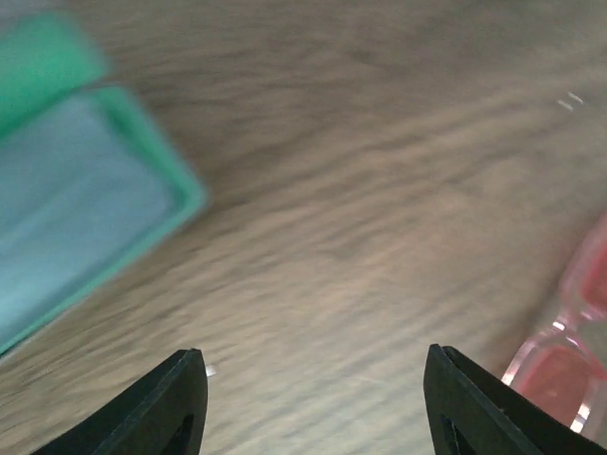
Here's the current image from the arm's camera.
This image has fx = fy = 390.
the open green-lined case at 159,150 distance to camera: 0.17 m
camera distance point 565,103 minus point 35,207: 0.04 m
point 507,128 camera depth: 0.21 m
